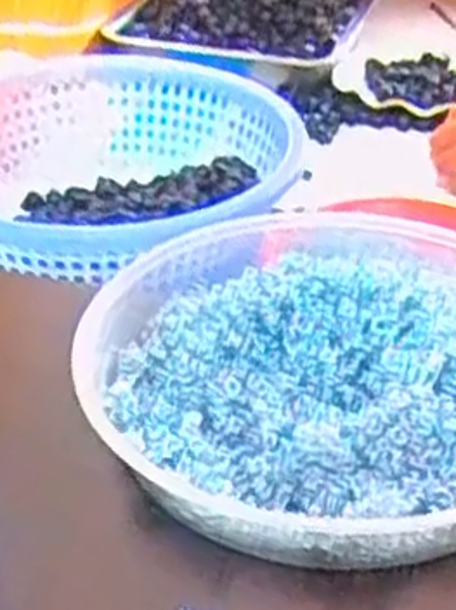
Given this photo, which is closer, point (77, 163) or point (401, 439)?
point (401, 439)

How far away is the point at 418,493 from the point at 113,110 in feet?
1.782

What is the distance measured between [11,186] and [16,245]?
8.18 inches

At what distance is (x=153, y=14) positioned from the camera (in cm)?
115.4

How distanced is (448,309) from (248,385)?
10.6 centimetres

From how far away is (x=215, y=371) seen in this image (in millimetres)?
476

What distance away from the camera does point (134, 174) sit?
0.873 meters

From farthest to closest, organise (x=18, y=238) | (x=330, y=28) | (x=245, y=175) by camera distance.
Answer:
1. (x=330, y=28)
2. (x=245, y=175)
3. (x=18, y=238)

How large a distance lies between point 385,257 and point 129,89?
0.401 m

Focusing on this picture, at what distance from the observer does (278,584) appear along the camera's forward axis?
1.325 feet

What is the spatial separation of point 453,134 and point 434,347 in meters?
0.376

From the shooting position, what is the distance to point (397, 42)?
1.175m

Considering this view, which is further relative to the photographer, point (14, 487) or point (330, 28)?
point (330, 28)

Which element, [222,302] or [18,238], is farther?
[18,238]

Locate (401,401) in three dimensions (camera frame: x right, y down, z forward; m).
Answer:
(0.074, 0.041, 0.448)

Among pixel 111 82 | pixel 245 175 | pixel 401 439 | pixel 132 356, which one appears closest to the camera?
pixel 401 439

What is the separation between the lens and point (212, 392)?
46.7 cm

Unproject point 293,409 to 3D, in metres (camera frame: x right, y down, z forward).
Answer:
(0.029, 0.046, 0.458)

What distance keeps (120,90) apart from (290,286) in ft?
1.333

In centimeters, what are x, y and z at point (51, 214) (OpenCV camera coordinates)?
(-13.7, -7.0, 82.2)

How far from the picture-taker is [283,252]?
53.3cm

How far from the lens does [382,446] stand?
1.408 feet

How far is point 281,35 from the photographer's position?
43.76 inches
